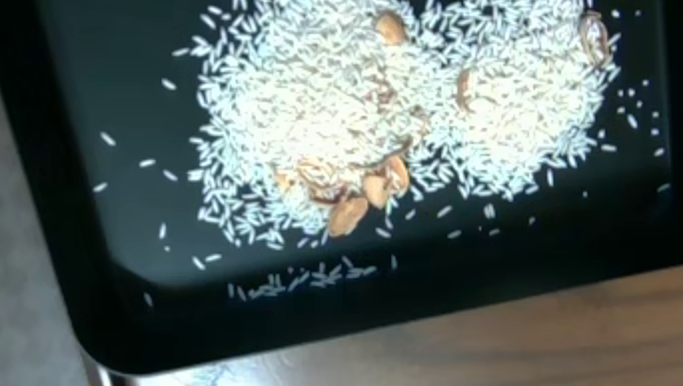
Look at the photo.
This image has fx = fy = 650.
Tell me the distance between the camera and the spot at pixel (544, 363).
Answer:
30.8 centimetres
Judging from the image, how far is the spot at pixel (190, 291) from the spot at pixel (16, 27)?
Answer:
12.7 centimetres
The spot at pixel (286, 307) to the spot at pixel (358, 247), how far?
Answer:
4.1 centimetres
What's the z-distance of the spot at pixel (286, 307) from the camera?
Answer:
28.3 centimetres
what depth is the spot at pixel (164, 203) at
Answer:
27.5 centimetres
What's the depth to the spot at pixel (190, 291)?
Answer:
28.2 centimetres
From the spot at pixel (544, 363), how far is the spot at pixel (374, 253)?
Answer:
10.0 centimetres
